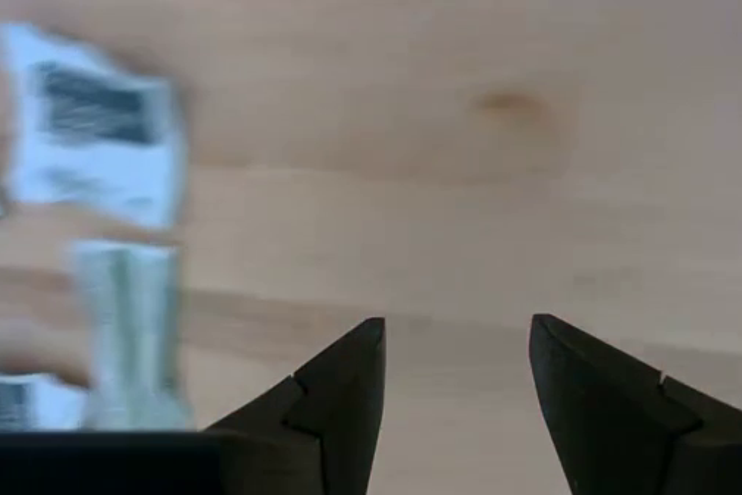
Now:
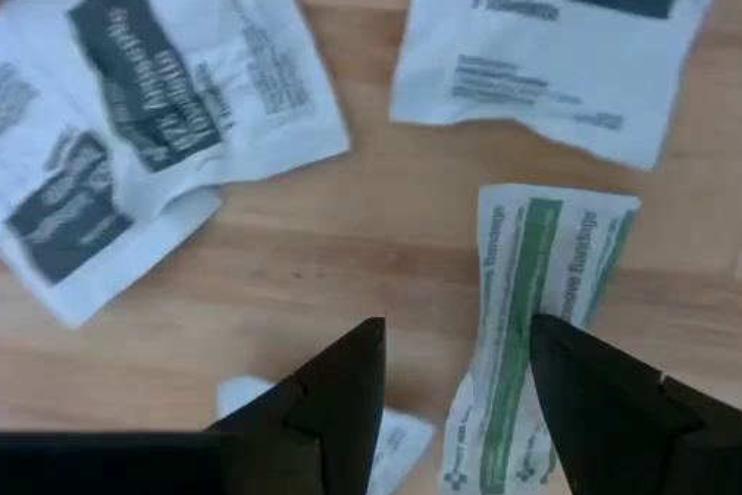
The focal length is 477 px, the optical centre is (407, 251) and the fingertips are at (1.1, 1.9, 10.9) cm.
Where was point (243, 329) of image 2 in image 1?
out of view
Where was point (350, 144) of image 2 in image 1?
[2, 211]
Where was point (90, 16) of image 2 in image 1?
out of view
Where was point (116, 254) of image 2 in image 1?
out of view
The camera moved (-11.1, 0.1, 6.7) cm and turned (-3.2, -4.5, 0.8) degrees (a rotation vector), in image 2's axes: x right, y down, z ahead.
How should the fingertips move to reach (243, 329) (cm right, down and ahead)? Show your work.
In image 1: out of view, so can't triangulate
Depth ≈ 12.4 cm
Right of the camera = (x − centre x) × depth / focal length = (243 − 407) × 12.4 / 477 = -4.3 cm
Down from the camera = (y − centre y) × depth / focal length = (329 − 251) × 12.4 / 477 = 2.0 cm
Offset = (right, down, depth) − fingertips = (-4.3, 2.0, 12.4) − (1.1, 1.9, 10.9) = (-5.4, 0.1, 1.5) cm
Between the fingers? no
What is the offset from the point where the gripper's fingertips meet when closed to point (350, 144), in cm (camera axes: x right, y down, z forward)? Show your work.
In image 1: (2, 211)
Lens distortion: small
Corrected for the turn = (2, 211) rotated by (3.2, 4.5, -0.8) degrees = (60, 192)
Parallax in x = 60 − 350 = -290 px
Pixels from centre = 60 − 407 = -347 px
Depth = (focal length × move right − pixels from centre × move ahead) / parallax = (477 × (-11.1) − (-347) × 6.7) / (-290) = (-5294.7 − (-2324.9)) / (-290) = -2969.8 / (-290) = 10.2 cm
Right of the camera = (x − centre x) × depth / focal length = (350 − 407) × 10.2 / 477 = -1.2 cm
Down from the camera = (y − centre y) × depth / focal length = (144 − 251) × 10.2 / 477 = -2.3 cm
Offset = (right, down, depth) − fingertips = (-1.2, -2.3, 10.2) − (1.1, 1.9, 10.9) = (-2.3, -4.2, -0.7) cm
Between the fingers? no
